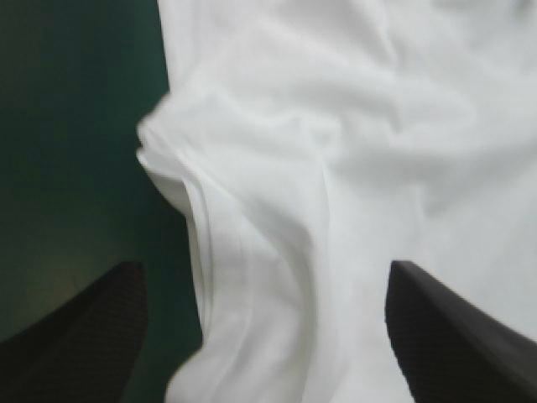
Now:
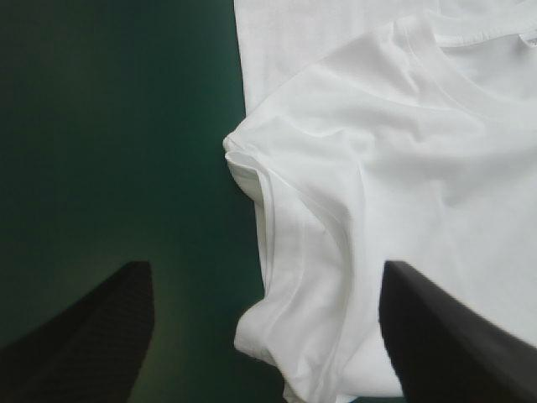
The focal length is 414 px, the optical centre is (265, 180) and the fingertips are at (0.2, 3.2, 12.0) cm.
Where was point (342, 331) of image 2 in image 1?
[305, 388]
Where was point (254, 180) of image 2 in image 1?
[182, 191]
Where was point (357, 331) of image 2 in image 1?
[324, 387]
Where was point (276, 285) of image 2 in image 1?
[217, 330]
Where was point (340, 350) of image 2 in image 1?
out of view
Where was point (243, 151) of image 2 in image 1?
[167, 147]
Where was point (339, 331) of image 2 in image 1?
[301, 388]
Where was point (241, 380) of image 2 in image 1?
out of view
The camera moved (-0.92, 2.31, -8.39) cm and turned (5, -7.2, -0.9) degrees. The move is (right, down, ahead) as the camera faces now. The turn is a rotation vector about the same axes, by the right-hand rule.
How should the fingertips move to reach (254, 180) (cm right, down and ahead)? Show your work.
Same point in image 1: (182, 191)
Lens distortion: small
With the camera's turn undone = (182, 191) rotated by (-5, 7.2, 0.9) degrees = (234, 226)
Shift in y = 226 - 180 = 46 px
Pixels from centre = 226 - 180 = 46 px
Depth = (focal length × move down - pixels from centre × move ahead) / shift = (414 × 2.31 - 46 × (-8.39)) / 46 = (956.34 - (-385.94)) / 46 = 1342.28 / 46 = 29.2 cm
Right of the camera = (x - centre x) × depth / focal length = (254 - 265) × 29.2 / 414 = -0.8 cm
Down from the camera = (y - centre y) × depth / focal length = (180 - 180) × 29.2 / 414 = 0.0 cm
From the fingertips = (right, down, depth) - fingertips = (-0.8, 0.0, 29.2) - (0.2, 3.2, 12.0) = (-1.0, -3.2, 17.2) cm
If I closed now, would that point be between the fingertips? no
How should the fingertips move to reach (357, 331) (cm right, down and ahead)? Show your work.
Same point in image 1: (324, 387)
Lens distortion: small
With the camera's turn undone = (324, 387) rotated by (-5, 7.2, 0.9) degrees = (379, 442)
Shift in y = 442 - 331 = 111 px
Pixels from centre = 442 - 180 = 262 px
Depth = (focal length × move down - pixels from centre × move ahead) / shift = (414 × 2.31 - 262 × (-8.39)) / 111 = (956.34 - (-2198.18)) / 111 = 3154.52 / 111 = 28.4 cm
Right of the camera = (x - centre x) × depth / focal length = (357 - 265) × 28.4 / 414 = 6.3 cm
Down from the camera = (y - centre y) × depth / focal length = (331 - 180) × 28.4 / 414 = 10.4 cm
From the fingertips = (right, down, depth) - fingertips = (6.3, 10.4, 28.4) - (0.2, 3.2, 12.0) = (6.1, 7.2, 16.4) cm
If I closed now, would that point be between the fingertips? no
